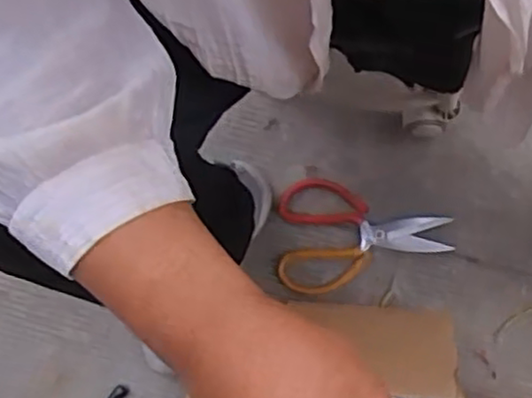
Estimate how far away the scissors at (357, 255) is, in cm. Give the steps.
Edge pixels: (280, 218), (451, 218)
True size parallel to the image plane ≈ 19.9 cm
Size in pixels = 451 − 280 = 171 px
Focal length ≈ 680 px
Distance from the camera = focal length × true size / size in pixels = 680 × 19.9 / 171 = 79.1 cm
